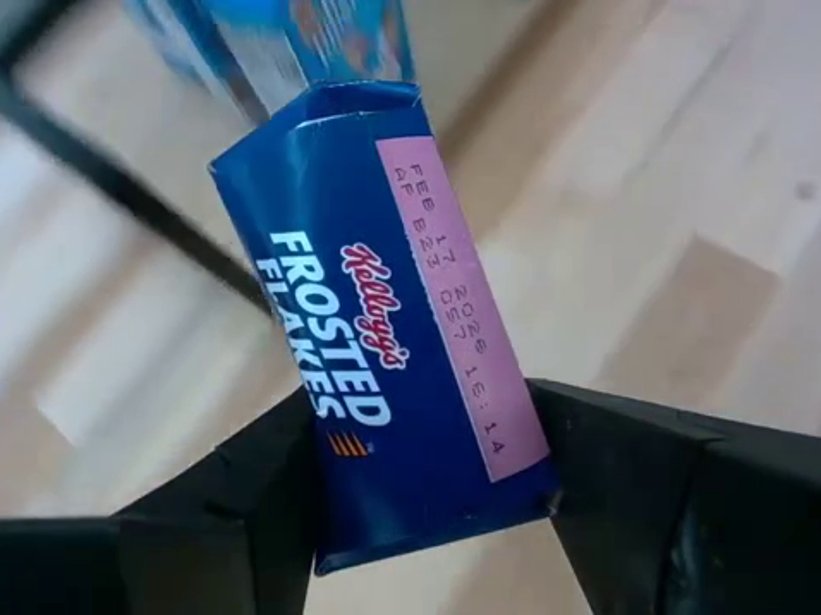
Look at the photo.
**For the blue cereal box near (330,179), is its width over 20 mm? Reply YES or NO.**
YES

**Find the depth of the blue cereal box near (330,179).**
~86 mm

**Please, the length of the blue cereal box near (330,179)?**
~74 mm

